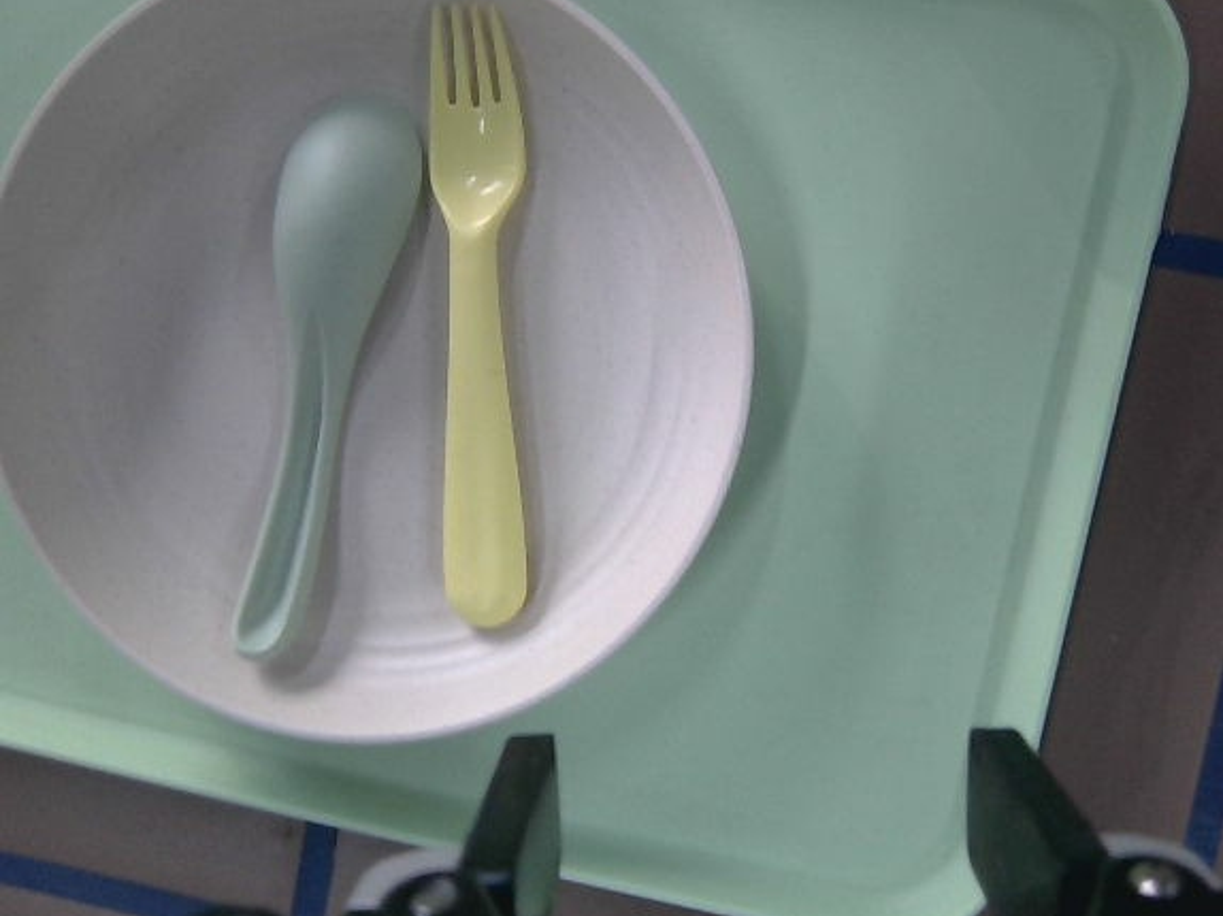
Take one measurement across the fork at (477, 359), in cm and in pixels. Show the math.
Physical size ~ 16.0 cm
Edge pixels: (476, 5), (479, 627)
Size in the image = sqrt((479 - 476)**2 + (627 - 5)**2) = 622 px
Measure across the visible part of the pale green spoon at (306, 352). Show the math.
Physical size ~ 14.7 cm
Edge pixels: (236, 636), (370, 99)
Size in the image = sqrt((370 - 236)**2 + (636 - 99)**2) = 553 px
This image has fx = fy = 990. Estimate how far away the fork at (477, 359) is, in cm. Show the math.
Depth = focal length * physical size / size in the image = 990 * 16.0 / 622 = 25.5 cm
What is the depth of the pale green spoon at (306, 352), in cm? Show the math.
Depth = focal length * physical size / size in the image = 990 * 14.7 / 553 = 26.3 cm
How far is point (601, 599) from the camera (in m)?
0.255
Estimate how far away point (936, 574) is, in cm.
26.8
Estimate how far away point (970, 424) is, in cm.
26.6
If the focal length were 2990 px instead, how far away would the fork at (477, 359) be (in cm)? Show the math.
Depth = focal length * physical size / size in the image = 2990 * 16.0 / 622 = 76.9 cm
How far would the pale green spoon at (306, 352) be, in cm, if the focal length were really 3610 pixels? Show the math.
Depth = focal length * physical size / size in the image = 3610 * 14.7 / 553 = 96.0 cm
